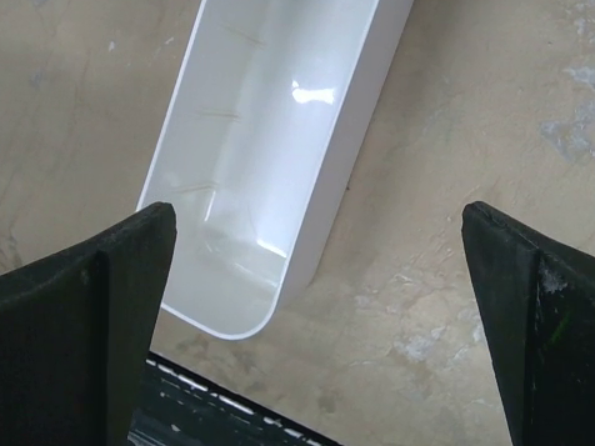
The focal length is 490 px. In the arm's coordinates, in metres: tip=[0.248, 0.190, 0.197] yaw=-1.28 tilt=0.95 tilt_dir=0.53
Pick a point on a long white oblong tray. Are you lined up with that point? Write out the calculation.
Long white oblong tray: pixel (211, 91)
Where the gripper would land if lowered straight down: (408, 189)
Gap right in the image: about -0.118 m
Gap up in the image: about 0.065 m
Image right, in the arm's axes = (cos(yaw), sin(yaw)) = (cos(-1.28), sin(-1.28)) = (0.287, -0.958)
Image up, in the arm's axes = (-sin(yaw), cos(yaw)) = (0.958, 0.287)
Move = gap right * image right + gap up * image up = -0.118 * (0.287, -0.958) + 0.065 * (0.958, 0.287) = (0.028, 0.132) m
New position = tip + move = (0.248, 0.190) + (0.028, 0.132) = (0.276, 0.322) m
Distance to move = sqrt(0.028^2 + 0.132^2) = 0.135 m
Lined up (within 0.02 m)? 0.135 >= 0.02, so no
